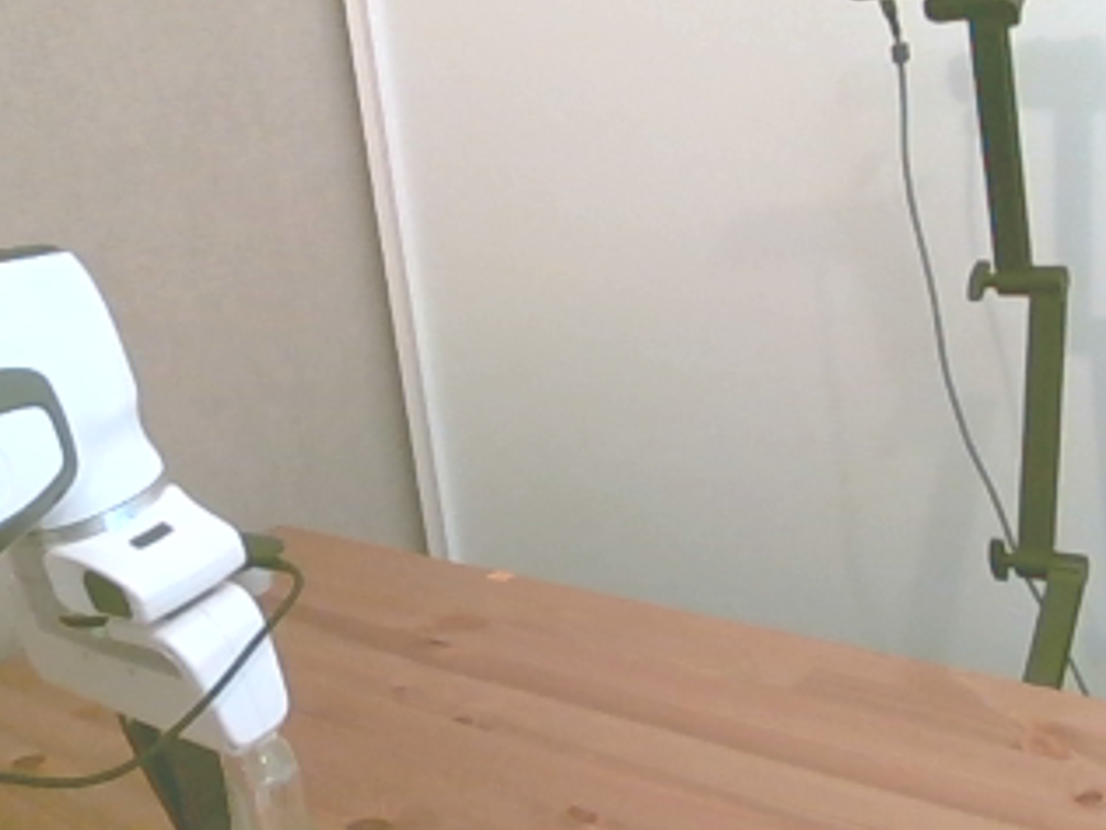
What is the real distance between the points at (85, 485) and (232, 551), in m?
0.077
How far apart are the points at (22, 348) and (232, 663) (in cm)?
17.7
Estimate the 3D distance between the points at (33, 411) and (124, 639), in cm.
14.9
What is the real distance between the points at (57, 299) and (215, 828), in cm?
30.1
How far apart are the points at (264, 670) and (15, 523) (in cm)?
14.1
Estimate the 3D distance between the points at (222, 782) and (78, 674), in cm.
9.9
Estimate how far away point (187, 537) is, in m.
0.670
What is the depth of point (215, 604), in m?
0.663
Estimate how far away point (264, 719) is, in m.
0.670
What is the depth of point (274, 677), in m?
0.675
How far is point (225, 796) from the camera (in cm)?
74.8
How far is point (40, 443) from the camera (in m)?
0.618
